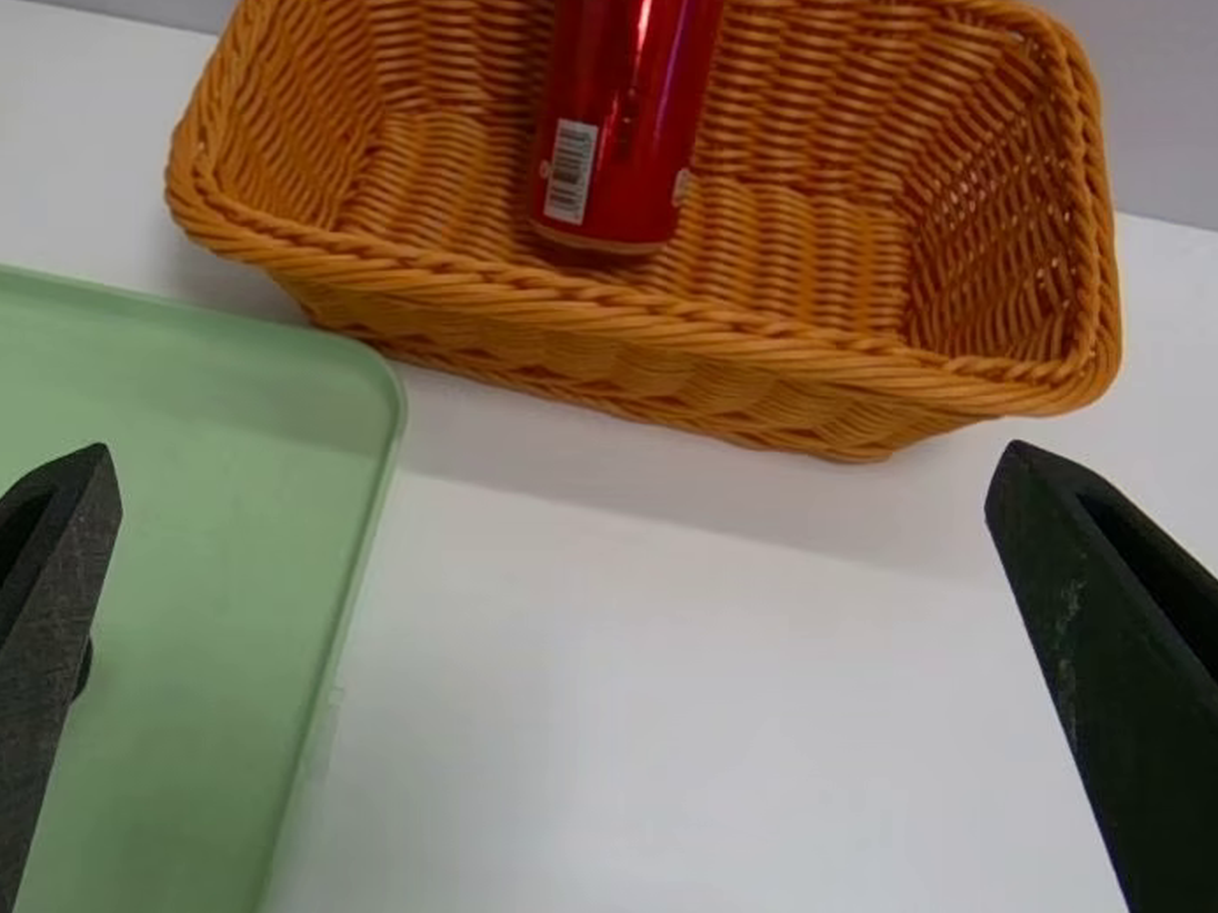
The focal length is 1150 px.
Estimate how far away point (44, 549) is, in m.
0.10
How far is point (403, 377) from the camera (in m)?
0.43
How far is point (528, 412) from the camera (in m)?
0.42
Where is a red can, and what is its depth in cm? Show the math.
Location: (632, 176)
Edges: (553, 48), (707, 77)
Size in the image = sqrt((707 - 553)^2 + (77 - 48)^2) = 157 px
Actual size: about 5.4 cm
Distance = focal length * actual size / size in the image = 1150 * 5.4 / 157 = 39.6 cm
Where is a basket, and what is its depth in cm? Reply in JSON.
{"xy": [875, 305], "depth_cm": 44.2}
